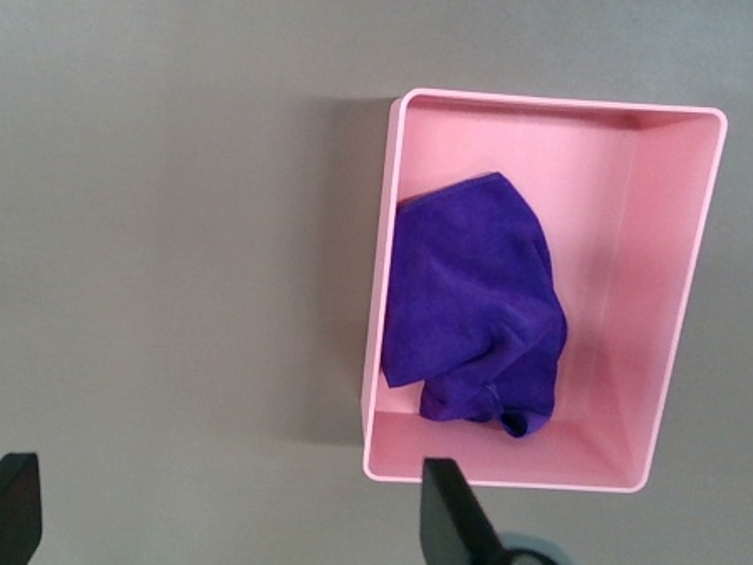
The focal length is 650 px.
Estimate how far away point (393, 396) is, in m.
0.632
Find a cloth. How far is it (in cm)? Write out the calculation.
Location: (475, 324)
Endpoints: (466, 418), (491, 173)
Apparent span = √((491 − 466)² + (418 − 173)²) = 246 px
True span ≈ 23.0 cm
Depth = focal length × true span ÷ apparent span = 650 × 23.0 ÷ 246 = 60.8 cm
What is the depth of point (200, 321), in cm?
61.2
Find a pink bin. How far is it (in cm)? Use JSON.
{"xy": [617, 178], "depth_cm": 58.2}
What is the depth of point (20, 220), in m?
0.588
